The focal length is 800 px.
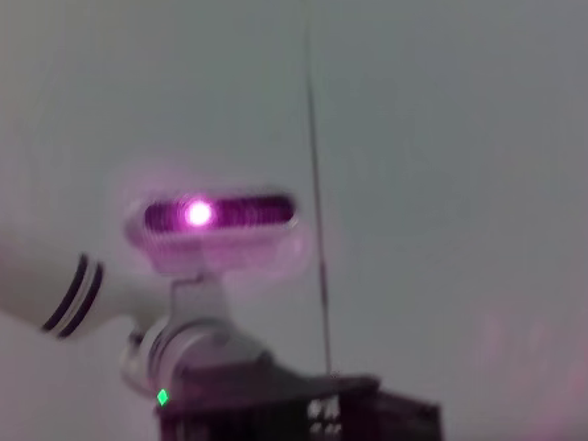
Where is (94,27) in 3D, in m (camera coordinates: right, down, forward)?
(-0.181, -0.176, 0.720)

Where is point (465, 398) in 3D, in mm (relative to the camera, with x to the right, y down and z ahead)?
(178, 185, 851)

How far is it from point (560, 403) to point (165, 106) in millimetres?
516

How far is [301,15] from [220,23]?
76 millimetres

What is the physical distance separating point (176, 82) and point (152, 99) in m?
0.027

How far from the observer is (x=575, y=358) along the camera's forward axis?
861 millimetres

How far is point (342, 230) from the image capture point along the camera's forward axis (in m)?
0.794

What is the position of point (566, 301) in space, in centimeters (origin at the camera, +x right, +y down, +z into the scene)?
(28.0, 8.4, 84.6)

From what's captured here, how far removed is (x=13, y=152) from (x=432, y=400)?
48.8 centimetres

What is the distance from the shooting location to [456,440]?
33.83 inches

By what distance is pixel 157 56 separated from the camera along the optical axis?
2.402 ft

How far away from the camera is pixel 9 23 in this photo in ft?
2.327

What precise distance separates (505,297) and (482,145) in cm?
16.0

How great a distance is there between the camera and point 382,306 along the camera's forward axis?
0.817 m

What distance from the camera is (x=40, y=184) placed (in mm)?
740

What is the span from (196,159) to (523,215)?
334 mm

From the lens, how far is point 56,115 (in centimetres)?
73.0

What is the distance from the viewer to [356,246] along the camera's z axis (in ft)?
2.625
